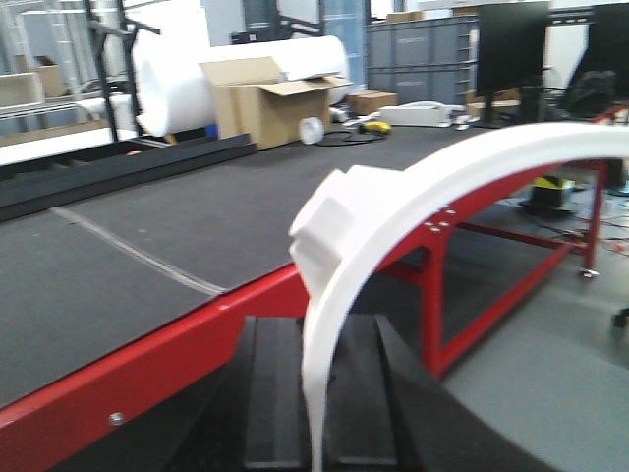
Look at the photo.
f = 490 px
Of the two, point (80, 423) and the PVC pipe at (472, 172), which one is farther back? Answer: point (80, 423)
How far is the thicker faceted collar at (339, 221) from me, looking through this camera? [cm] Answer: 10.2
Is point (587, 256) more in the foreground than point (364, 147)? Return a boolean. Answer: False
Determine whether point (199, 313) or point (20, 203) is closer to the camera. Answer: point (199, 313)
